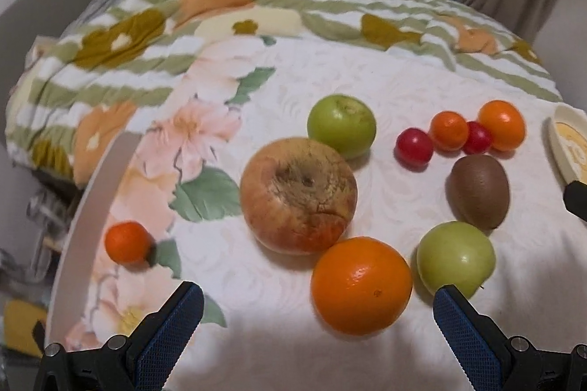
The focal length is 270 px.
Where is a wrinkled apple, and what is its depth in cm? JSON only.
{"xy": [299, 195], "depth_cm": 13.9}
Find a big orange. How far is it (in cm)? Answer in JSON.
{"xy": [360, 286], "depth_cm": 13.3}
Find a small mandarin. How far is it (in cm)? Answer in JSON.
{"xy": [128, 243], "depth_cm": 15.2}
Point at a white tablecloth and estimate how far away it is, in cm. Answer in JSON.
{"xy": [278, 361], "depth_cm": 15.4}
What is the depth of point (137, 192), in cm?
19.4
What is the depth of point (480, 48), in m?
0.672
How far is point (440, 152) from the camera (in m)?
0.234
